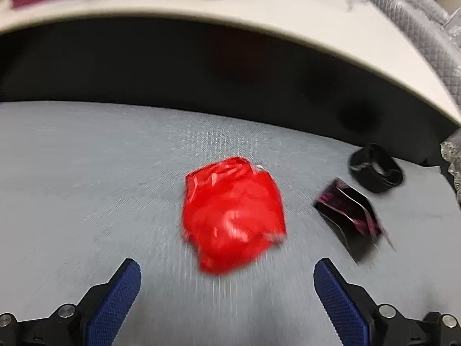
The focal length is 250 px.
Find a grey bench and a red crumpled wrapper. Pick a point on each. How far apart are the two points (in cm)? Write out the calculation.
Grey bench: at (40, 194), depth ≈ 15.5 cm
Red crumpled wrapper: at (234, 216), depth ≈ 15.3 cm
Offset across the image ≈ 15.5 cm
Depth offset = 15.5 - 15.3 = 0.2 cm
Straight-line distance = √(offset across the image² + depth offset²) = √(15.5² + 0.2²) = 15.5 cm
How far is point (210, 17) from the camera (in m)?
0.14
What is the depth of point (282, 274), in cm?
17.3
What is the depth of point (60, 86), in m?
0.18
